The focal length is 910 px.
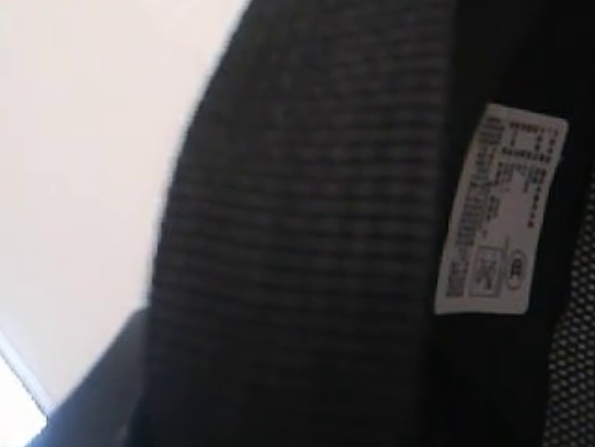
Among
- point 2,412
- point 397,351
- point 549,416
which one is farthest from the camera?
point 2,412

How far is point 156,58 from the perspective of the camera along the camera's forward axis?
1012 millimetres

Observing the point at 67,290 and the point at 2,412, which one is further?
the point at 2,412

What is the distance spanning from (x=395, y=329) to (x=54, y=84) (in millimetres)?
1035

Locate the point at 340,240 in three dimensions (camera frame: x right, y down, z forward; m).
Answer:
(0.004, 0.001, 0.077)

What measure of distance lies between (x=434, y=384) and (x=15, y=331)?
38.78 inches

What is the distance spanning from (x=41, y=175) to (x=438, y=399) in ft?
3.28

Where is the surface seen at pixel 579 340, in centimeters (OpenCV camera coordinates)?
(5.3, 2.2, 17.8)

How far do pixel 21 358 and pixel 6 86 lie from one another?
1.052ft

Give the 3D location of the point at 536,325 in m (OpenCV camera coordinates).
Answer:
(0.045, 0.019, 0.175)

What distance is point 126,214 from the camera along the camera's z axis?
1.00 metres

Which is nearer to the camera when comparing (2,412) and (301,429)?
(301,429)

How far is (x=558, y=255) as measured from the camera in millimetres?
175

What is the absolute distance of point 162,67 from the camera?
100.8 cm

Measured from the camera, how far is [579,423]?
0.18 meters

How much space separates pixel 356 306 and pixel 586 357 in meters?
0.12

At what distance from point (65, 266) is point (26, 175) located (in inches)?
4.82

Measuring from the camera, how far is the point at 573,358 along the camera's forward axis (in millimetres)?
179

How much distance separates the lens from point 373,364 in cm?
7.6

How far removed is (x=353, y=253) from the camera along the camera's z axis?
76 mm

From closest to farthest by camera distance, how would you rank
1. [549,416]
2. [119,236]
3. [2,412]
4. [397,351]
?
[397,351] < [549,416] < [119,236] < [2,412]

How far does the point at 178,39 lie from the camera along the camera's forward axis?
1.00 m

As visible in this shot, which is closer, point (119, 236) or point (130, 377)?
point (130, 377)
